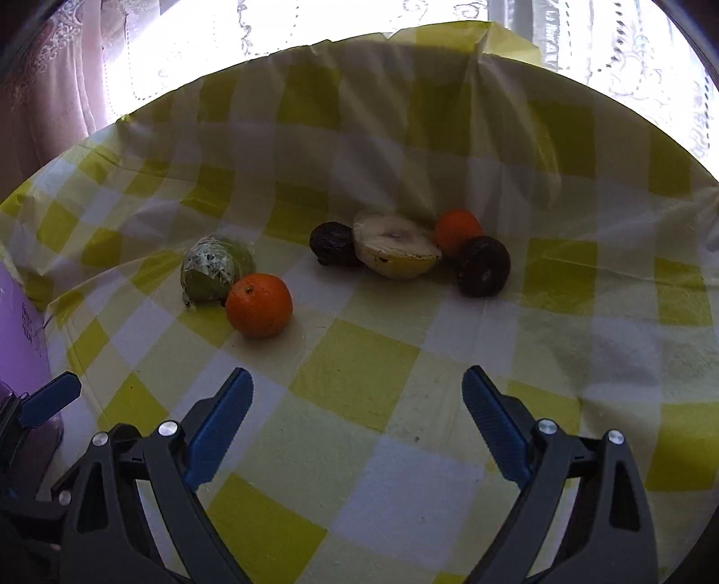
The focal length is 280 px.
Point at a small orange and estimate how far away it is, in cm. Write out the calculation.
Pixel: (258, 307)
Endpoints: (258, 273), (258, 338)
Span in pixels = 338 - 273 = 65 px
Actual span ≈ 3.8 cm
Depth = focal length · actual span / span in pixels = 280 · 3.8 / 65 = 16.4 cm
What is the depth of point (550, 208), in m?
0.166
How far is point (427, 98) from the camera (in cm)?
16.4
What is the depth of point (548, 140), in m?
0.144
